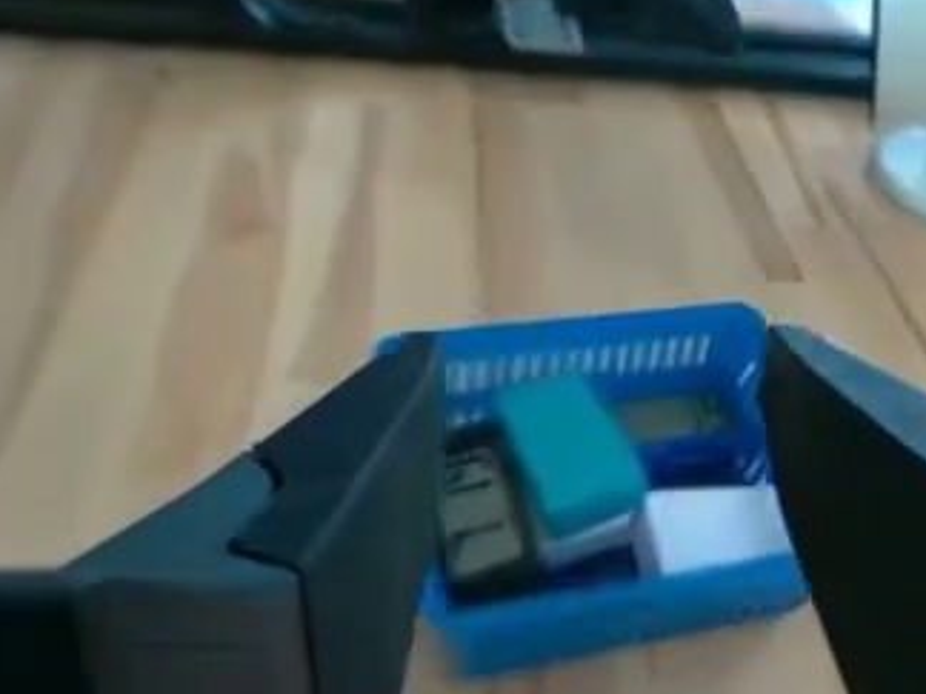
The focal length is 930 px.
Would the jaws have to travel up or down in the wrist-cam image to be aimed directly at the teal block at column 567, row 464?
Down.

depth of the teal block at column 567, row 464
About 31.3 cm.

